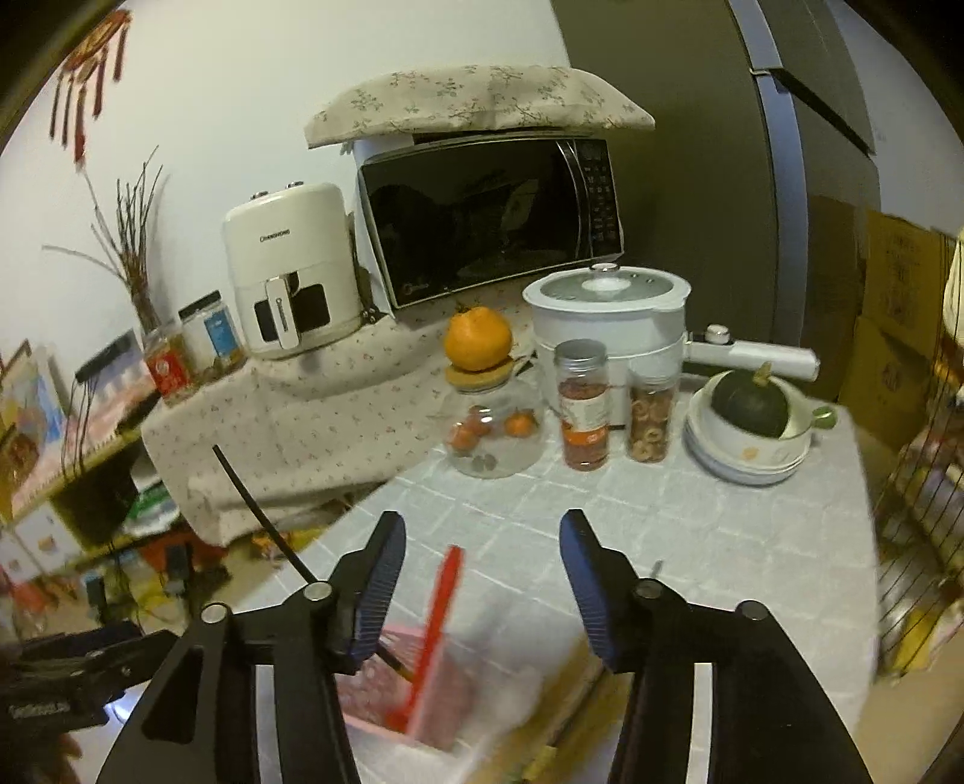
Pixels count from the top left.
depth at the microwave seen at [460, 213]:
50.8 cm.
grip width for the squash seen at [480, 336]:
7.8 cm.
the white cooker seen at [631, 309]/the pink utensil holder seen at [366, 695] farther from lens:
The white cooker.
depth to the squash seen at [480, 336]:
39.6 cm.
